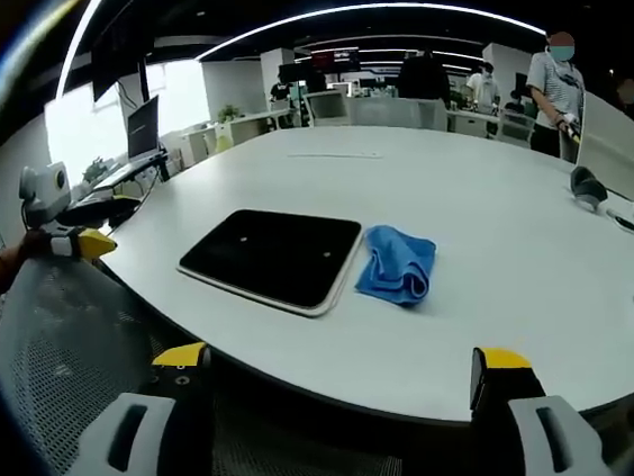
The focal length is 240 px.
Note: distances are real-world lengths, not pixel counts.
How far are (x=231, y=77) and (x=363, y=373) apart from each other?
6836 millimetres

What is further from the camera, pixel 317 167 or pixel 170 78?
pixel 170 78

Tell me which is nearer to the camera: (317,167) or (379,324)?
(379,324)

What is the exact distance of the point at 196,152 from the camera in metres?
4.161

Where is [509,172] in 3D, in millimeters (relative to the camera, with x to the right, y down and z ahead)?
(536, -189, 485)

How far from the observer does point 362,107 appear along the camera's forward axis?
1.218m

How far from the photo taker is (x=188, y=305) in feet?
0.783

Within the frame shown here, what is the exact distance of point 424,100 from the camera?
1216mm

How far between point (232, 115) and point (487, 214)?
4.716 meters

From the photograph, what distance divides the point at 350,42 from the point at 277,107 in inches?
122.43

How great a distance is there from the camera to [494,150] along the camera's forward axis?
68.1 cm

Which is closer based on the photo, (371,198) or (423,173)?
(371,198)

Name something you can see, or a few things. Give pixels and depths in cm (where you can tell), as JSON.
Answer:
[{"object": "crumpled blue cleaning cloth", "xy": [398, 265], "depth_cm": 22.0}, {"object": "flat mirror", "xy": [273, 257]}, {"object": "white table", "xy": [496, 251], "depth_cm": 24.4}]

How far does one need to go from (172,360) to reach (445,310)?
8.51 inches

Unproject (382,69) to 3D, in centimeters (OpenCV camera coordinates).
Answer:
(165.8, -447.4, 494.3)

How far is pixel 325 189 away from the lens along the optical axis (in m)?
0.449

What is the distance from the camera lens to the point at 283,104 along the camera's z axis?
4218 millimetres

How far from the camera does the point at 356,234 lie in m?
0.301
